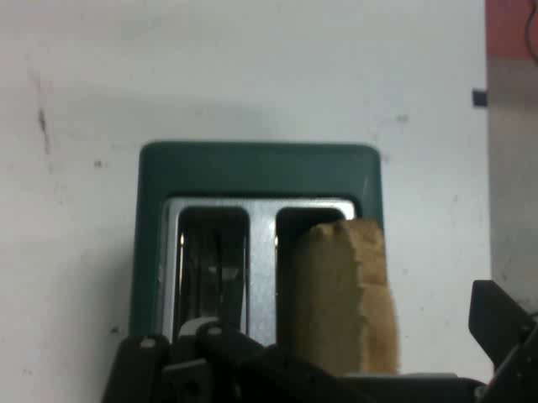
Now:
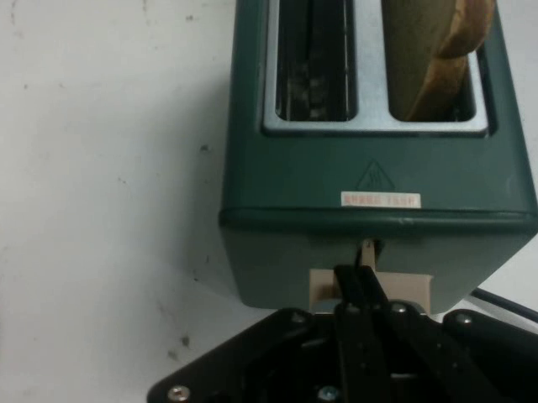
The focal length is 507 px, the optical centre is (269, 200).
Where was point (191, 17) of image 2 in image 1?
[100, 162]
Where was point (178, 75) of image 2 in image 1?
[85, 237]
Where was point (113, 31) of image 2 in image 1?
[11, 179]
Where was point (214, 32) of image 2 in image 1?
[125, 183]
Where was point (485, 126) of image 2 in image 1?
out of view
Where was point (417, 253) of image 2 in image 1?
out of view
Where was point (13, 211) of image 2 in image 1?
out of view
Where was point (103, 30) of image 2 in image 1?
[0, 178]
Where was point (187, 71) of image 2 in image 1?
[96, 233]
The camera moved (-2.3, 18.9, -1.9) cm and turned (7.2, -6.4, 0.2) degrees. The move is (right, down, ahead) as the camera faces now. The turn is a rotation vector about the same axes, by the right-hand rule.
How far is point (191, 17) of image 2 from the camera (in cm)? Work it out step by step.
Match in image 1: (100, 162)
Lens distortion: small
Without the rotation = (100, 162) rotated by (-7.2, 6.4, -0.2) degrees = (161, 227)
Parallax in y = 227 - 17 = 210 px
Pixels from centre = 227 - 200 = 27 px
Depth = (focal length * move down - pixels from centre * move ahead) / parallax = (507 * 18.9 - 27 * (-1.9)) / 210 = (9582.3 - (-51.3)) / 210 = 9633.6 / 210 = 45.9 cm
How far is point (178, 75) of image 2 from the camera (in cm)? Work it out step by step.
Match in image 1: (85, 237)
Lens distortion: small
Without the rotation = (85, 237) rotated by (-7.2, 6.4, -0.2) degrees = (145, 300)
Parallax in y = 300 - 75 = 225 px
Pixels from centre = 300 - 200 = 100 px
Depth = (focal length * move down - pixels from centre * move ahead) / parallax = (507 * 18.9 - 100 * (-1.9)) / 225 = (9582.3 - (-190)) / 225 = 9772.3 / 225 = 43.4 cm
